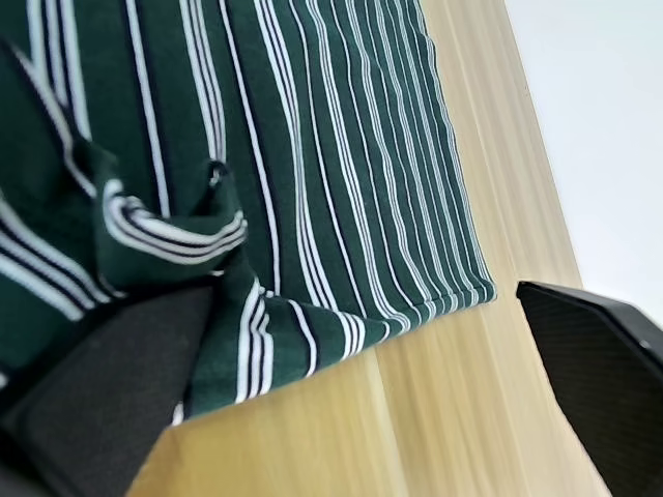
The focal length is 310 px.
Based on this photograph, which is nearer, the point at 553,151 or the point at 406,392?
the point at 406,392

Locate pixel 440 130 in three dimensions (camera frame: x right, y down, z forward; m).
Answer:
(0.102, -0.133, 0.310)

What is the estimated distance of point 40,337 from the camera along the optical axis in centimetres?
7.9

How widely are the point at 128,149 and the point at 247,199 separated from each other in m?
0.043

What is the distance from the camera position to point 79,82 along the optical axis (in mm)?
94

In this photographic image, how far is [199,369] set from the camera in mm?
94

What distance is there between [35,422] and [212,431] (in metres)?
0.077

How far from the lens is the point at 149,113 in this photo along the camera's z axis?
107 mm

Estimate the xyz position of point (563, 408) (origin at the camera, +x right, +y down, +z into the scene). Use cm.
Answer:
(5.2, 3.2, 7.2)

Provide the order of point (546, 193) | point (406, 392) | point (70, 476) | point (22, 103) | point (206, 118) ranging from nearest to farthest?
point (70, 476) → point (22, 103) → point (206, 118) → point (406, 392) → point (546, 193)

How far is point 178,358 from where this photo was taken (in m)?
0.068

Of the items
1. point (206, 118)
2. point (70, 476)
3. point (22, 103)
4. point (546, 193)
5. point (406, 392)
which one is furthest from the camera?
point (546, 193)

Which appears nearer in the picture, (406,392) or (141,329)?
(141,329)

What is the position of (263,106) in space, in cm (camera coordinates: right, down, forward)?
(-3.4, -7.4, 14.5)

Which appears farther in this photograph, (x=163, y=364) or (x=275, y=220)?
(x=275, y=220)

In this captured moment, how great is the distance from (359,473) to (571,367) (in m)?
0.113

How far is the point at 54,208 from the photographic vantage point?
3.36 inches

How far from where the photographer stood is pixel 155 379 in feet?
0.200

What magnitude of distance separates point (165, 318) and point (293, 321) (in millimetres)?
66

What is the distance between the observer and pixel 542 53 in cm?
55.3

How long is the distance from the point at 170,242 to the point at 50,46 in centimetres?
7.7

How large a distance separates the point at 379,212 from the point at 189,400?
6.13 inches

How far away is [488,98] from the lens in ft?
1.412
